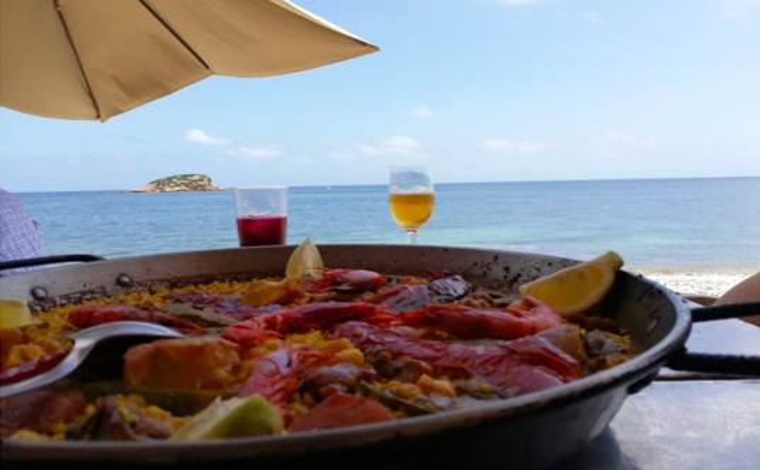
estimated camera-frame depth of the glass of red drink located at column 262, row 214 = 1.076 meters
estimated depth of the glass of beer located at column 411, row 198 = 1.098 meters
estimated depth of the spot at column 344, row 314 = 0.770 meters
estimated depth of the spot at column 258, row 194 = 1.070 meters
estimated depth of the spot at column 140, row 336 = 0.660 meters
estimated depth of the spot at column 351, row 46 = 1.611 meters
